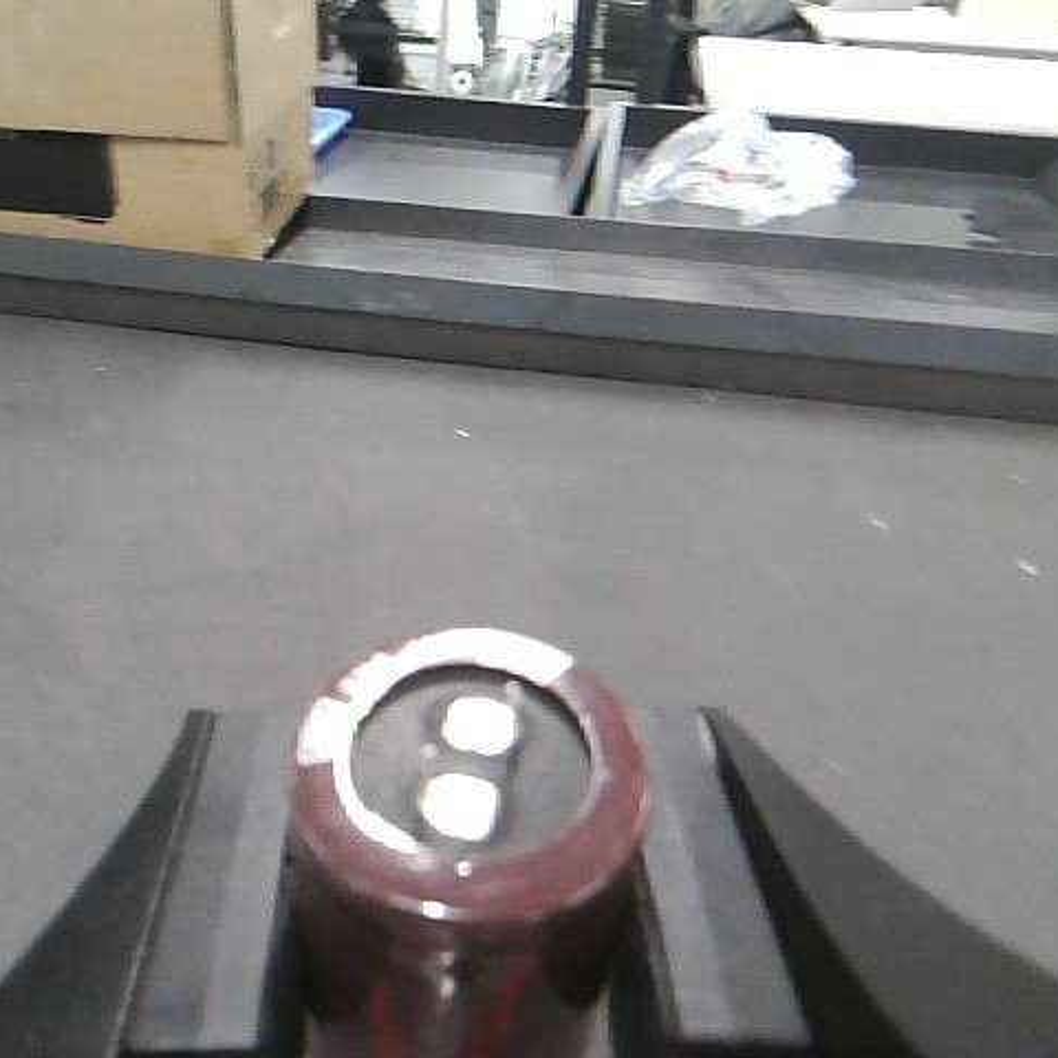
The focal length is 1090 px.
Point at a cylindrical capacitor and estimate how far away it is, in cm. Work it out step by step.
Position in the image: (470, 801)
Endpoints: (294, 843), (640, 843)
Span in pixels = 640 − 294 = 346 px
Real span ≈ 2.8 cm
Depth = focal length × real span ÷ span in pixels = 1090 × 2.8 ÷ 346 = 8.8 cm
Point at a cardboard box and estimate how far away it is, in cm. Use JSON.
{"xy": [16, 113], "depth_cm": 89.9}
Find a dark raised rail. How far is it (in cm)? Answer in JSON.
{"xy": [631, 331], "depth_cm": 88.3}
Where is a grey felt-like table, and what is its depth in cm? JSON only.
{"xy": [82, 508], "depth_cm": 73.5}
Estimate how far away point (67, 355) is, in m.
0.917
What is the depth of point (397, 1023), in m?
0.091
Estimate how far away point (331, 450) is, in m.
0.808
